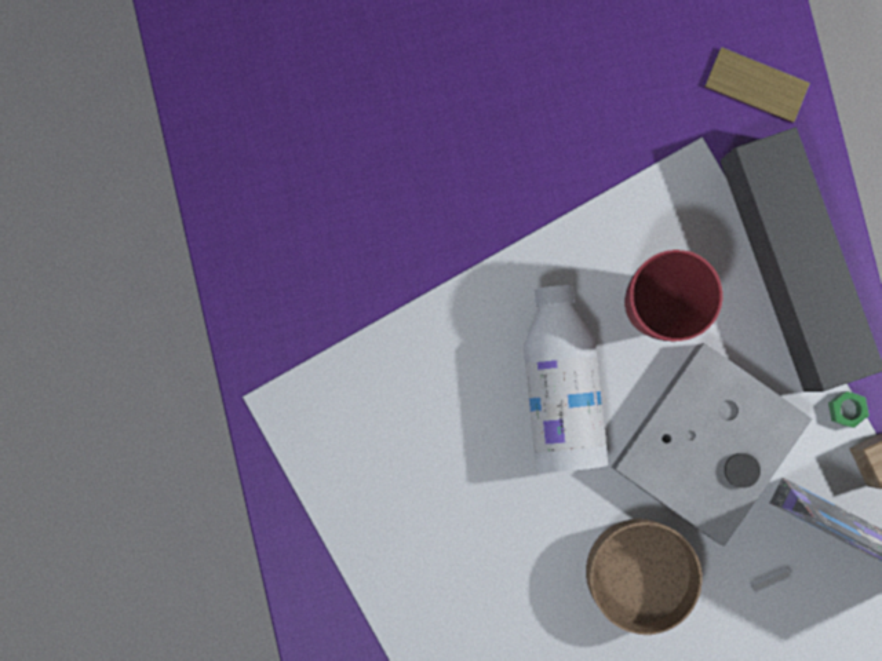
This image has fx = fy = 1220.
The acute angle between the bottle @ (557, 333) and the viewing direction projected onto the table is 5 degrees.
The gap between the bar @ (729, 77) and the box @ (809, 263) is 18 mm.
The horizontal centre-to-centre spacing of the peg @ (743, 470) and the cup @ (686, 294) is 143 mm.
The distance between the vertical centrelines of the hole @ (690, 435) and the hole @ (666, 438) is 19 mm.
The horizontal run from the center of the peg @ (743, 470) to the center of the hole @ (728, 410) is 47 mm.
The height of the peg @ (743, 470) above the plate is 7 mm.
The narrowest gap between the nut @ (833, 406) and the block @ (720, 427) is 22 mm.
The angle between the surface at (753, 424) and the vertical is 90 degrees.
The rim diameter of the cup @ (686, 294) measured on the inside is 62 mm.
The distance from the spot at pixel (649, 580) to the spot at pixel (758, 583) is 84 mm.
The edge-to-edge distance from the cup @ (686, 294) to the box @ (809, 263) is 60 mm.
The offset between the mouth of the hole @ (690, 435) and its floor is 3 mm.
